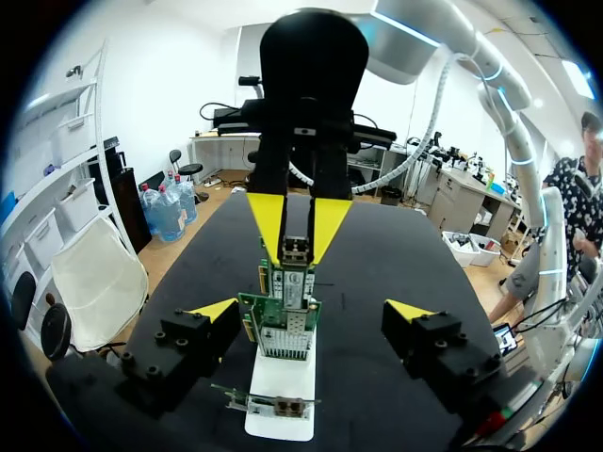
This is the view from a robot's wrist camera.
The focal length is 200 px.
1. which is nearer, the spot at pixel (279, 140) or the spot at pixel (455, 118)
In the depth comparison of the spot at pixel (279, 140) and the spot at pixel (455, 118), the closer one is the spot at pixel (279, 140).
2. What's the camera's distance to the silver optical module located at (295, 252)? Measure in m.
The distance between the lens and the silver optical module located at (295, 252) is 0.128 m.
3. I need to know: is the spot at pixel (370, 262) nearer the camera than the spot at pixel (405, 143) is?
Yes
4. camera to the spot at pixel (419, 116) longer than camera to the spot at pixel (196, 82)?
Yes
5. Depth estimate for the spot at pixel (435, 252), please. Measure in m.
The camera is separated from the spot at pixel (435, 252) by 0.457 m.
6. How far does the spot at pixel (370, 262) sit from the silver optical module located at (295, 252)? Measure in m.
Measured in 3D, the distance from the silver optical module located at (295, 252) to the spot at pixel (370, 262) is 0.321 m.
